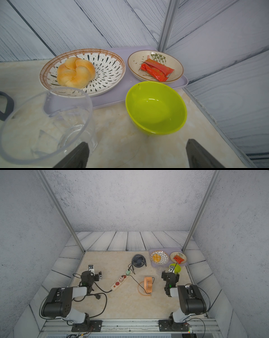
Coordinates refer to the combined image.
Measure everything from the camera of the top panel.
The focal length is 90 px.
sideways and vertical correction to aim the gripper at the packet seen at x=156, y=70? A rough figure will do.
Shift 7 cm to the right and 1 cm up.
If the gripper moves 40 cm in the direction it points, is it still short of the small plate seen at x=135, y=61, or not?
no
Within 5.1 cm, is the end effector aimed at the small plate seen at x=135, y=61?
yes
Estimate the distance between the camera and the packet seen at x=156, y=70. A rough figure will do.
About 28 cm from the camera.
